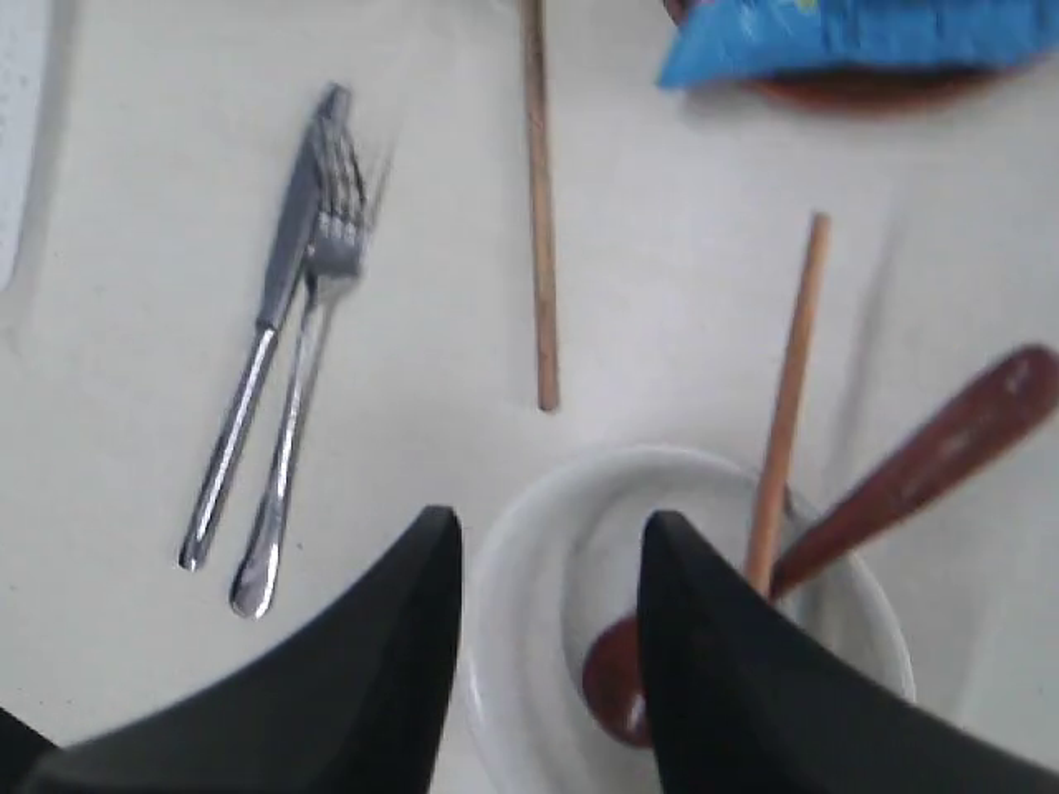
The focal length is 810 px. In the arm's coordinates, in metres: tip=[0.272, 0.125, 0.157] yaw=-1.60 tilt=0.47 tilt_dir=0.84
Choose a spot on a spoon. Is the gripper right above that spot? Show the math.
Spoon: pixel (1013, 396)
Where the gripper would land: (676, 463)
Error right in the picture: about 0.074 m
Error up in the picture: about 0.025 m
Picture right, in the arm's axes = (cos(yaw), sin(yaw)) = (cos(-1.60), sin(-1.60)) = (-0.029, -1.000)
Picture up, in the arm's axes = (-sin(yaw), cos(yaw)) = (1.000, -0.029)
Move = error right * picture right + error up * picture up = 0.074 * (-0.029, -1.000) + 0.025 * (1.000, -0.029) = (0.023, -0.075) m
Goal = tip + move = (0.272, 0.125) + (0.023, -0.075) = (0.295, 0.050) m
Length of the move = sqrt(0.023^2 + (-0.075)^2) = 0.078 m
Lined up (within 0.02 m)? 0.078 >= 0.02, so no
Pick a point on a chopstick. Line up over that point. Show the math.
Chopstick: pixel (763, 545)
Where the gripper would land: (676, 463)
Error right in the picture: about 0.024 m
Error up in the picture: about -0.016 m
Picture right, in the arm's axes = (cos(yaw), sin(yaw)) = (cos(-1.60), sin(-1.60)) = (-0.029, -1.000)
Picture up, in the arm's axes = (-sin(yaw), cos(yaw)) = (1.000, -0.029)
Move = error right * picture right + error up * picture up = 0.024 * (-0.029, -1.000) + (-0.016) * (1.000, -0.029) = (-0.017, -0.024) m
Goal = tip + move = (0.272, 0.125) + (-0.017, -0.024) = (0.255, 0.101) m
Length of the move = sqrt((-0.017)^2 + (-0.024)^2) = 0.029 m
Already lined up (within 0.02 m)? 0.029 >= 0.02, so no
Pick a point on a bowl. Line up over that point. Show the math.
Bowl: pixel (553, 578)
Where the gripper would land: (676, 463)
Error right in the picture: about -0.045 m
Error up in the picture: about -0.047 m
Picture right, in the arm's axes = (cos(yaw), sin(yaw)) = (cos(-1.60), sin(-1.60)) = (-0.029, -1.000)
Picture up, in the arm's axes = (-sin(yaw), cos(yaw)) = (1.000, -0.029)
Move = error right * picture right + error up * picture up = -0.045 * (-0.029, -1.000) + (-0.047) * (1.000, -0.029) = (-0.046, 0.046) m
Goal = tip + move = (0.272, 0.125) + (-0.046, 0.046) = (0.226, 0.171) m
Length of the move = sqrt((-0.046)^2 + 0.046^2) = 0.065 m
Already lined up (within 0.02 m)? 0.065 >= 0.02, so no
